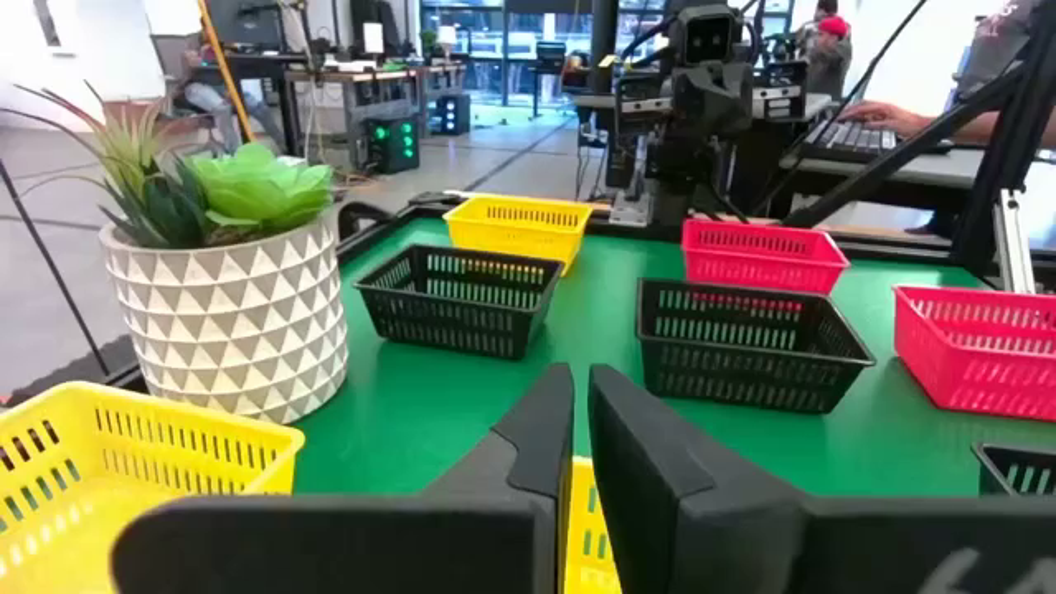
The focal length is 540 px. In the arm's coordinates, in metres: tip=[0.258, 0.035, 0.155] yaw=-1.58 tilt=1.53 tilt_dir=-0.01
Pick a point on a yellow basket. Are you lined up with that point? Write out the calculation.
Yellow basket: pixel (111, 451)
Going straight down, the gripper lands: below the picture
Offset right in the picture ≈ -0.238 m
Offset up in the picture ≈ 0.142 m
Picture right, in the arm's axes = (cos(yaw), sin(yaw)) = (cos(-1.58), sin(-1.58)) = (-0.009, -1.000)
Picture up, in the arm's axes = (-sin(yaw), cos(yaw)) = (1.000, -0.009)
Move = offset right × picture right + offset up × picture up = -0.238 × (-0.009, -1.000) + 0.142 × (1.000, -0.009) = (0.144, 0.237) m
Goal = tip + move = (0.258, 0.035) + (0.144, 0.237) = (0.402, 0.272) m
Distance to move = √(0.144² + 0.237²) = 0.277 m
Lined up (within 0.02 m)? 0.277 ≥ 0.02, so no
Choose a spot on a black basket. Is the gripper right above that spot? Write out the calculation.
Black basket: pixel (459, 281)
Going straight down, the gripper lands: below the picture
Offset right in the picture ≈ -0.081 m
Offset up in the picture ≈ 0.394 m
Picture right, in the arm's axes = (cos(yaw), sin(yaw)) = (cos(-1.58), sin(-1.58)) = (-0.009, -1.000)
Picture up, in the arm's axes = (-sin(yaw), cos(yaw)) = (1.000, -0.009)
Move = offset right × picture right + offset up × picture up = -0.081 × (-0.009, -1.000) + 0.394 × (1.000, -0.009) = (0.395, 0.077) m
Goal = tip + move = (0.258, 0.035) + (0.395, 0.077) = (0.653, 0.112) m
Distance to move = √(0.395² + 0.077²) = 0.402 m
Lined up (within 0.02 m)? 0.402 ≥ 0.02, so no
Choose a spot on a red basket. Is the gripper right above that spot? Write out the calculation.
Red basket: pixel (980, 370)
Going straight down, the gripper lands: below the picture
Offset right in the picture ≈ 0.306 m
Offset up in the picture ≈ 0.233 m
Picture right, in the arm's axes = (cos(yaw), sin(yaw)) = (cos(-1.58), sin(-1.58)) = (-0.009, -1.000)
Picture up, in the arm's axes = (-sin(yaw), cos(yaw)) = (1.000, -0.009)
Move = offset right × picture right + offset up × picture up = 0.306 × (-0.009, -1.000) + 0.233 × (1.000, -0.009) = (0.230, -0.308) m
Goal = tip + move = (0.258, 0.035) + (0.230, -0.308) = (0.488, -0.273) m
Distance to move = √(0.230² + (-0.308)²) = 0.384 m
Lined up (within 0.02 m)? 0.384 ≥ 0.02, so no
